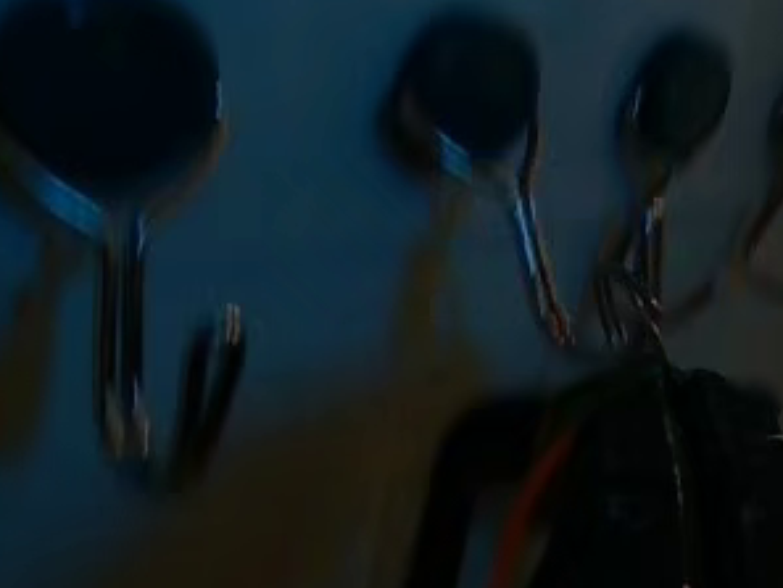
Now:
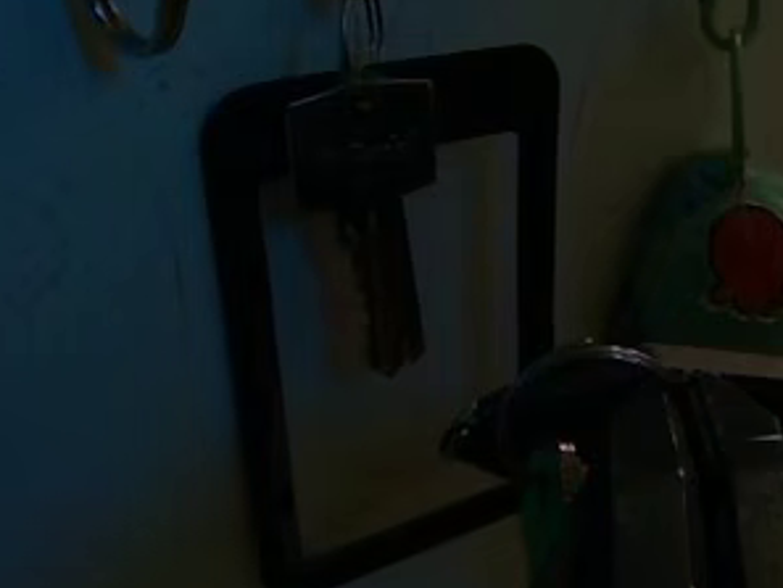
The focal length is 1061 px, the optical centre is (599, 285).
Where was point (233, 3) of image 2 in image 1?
[527, 323]
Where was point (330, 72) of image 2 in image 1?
[586, 394]
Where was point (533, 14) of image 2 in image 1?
[753, 343]
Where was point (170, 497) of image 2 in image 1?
out of view
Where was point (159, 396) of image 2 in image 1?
out of view
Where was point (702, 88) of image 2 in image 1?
out of view
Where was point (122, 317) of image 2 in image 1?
out of view
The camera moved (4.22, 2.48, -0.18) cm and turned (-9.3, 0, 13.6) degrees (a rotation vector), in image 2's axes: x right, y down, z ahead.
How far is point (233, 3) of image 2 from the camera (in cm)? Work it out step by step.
In image 1: (527, 323)
Lens distortion: small
With the camera's turn undone = (527, 323) rotated by (9.3, 0, -13.6) degrees = (517, 168)
Parallax in x = 517 − 233 = 284 px
Pixels from centre = 517 − 599 = -82 px
Depth = (focal length × move right − pixels from centre × move ahead) / parallax = (1061 × 4.22 − (-82) × (-0.18)) / 284 = (4477.42 − 14.76) / 284 = 4462.66 / 284 = 15.7 cm
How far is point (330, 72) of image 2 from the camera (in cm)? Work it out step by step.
In image 1: (586, 394)
Lens distortion: small
With the camera's turn undone = (586, 394) rotated by (9.3, 0, -13.6) degrees = (592, 223)
Parallax in x = 592 − 330 = 262 px
Pixels from centre = 592 − 599 = -7 px
Depth = (focal length × move right − pixels from centre × move ahead) / parallax = (1061 × 4.22 − (-7) × (-0.18)) / 262 = (4477.42 − 1.26) / 262 = 4476.16 / 262 = 17.1 cm
